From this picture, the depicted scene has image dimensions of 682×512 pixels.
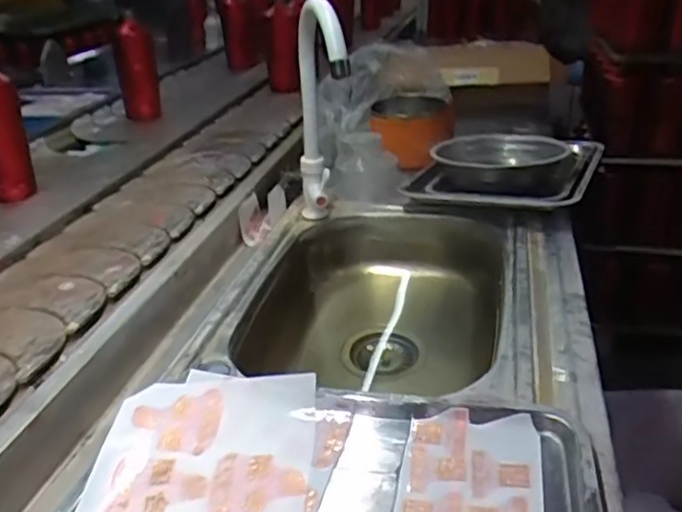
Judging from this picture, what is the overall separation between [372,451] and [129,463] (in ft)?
0.658

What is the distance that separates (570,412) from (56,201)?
79.0 centimetres

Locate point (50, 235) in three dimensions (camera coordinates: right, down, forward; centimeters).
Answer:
(-40.5, -2.8, 90.0)

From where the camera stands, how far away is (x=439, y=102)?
1.219 metres

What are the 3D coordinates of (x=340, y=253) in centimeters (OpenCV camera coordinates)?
(-0.1, -0.4, 104.8)

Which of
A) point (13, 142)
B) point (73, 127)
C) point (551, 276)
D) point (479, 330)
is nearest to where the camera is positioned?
point (551, 276)

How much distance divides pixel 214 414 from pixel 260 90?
1.218 m

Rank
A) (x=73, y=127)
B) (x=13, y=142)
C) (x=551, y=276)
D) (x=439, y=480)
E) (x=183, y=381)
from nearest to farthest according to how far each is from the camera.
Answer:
(x=439, y=480) → (x=183, y=381) → (x=551, y=276) → (x=13, y=142) → (x=73, y=127)

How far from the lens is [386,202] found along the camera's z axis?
100.7 centimetres

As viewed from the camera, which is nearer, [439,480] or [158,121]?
[439,480]

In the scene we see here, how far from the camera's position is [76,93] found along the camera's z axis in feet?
5.411

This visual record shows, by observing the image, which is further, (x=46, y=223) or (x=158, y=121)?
(x=158, y=121)

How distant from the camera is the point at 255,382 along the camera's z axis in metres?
0.592

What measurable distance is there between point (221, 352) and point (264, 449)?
6.50 inches

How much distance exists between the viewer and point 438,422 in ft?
1.804

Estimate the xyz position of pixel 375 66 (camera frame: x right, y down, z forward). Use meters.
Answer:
(0.066, -0.358, 1.216)

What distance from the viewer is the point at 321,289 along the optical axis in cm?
99.5

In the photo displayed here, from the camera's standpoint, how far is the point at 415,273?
0.910m

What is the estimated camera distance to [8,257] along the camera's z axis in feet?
2.734

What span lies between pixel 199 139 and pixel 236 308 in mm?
620

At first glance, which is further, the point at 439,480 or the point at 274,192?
the point at 274,192

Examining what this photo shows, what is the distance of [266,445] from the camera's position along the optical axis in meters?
0.544

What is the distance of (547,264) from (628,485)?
72.0 cm
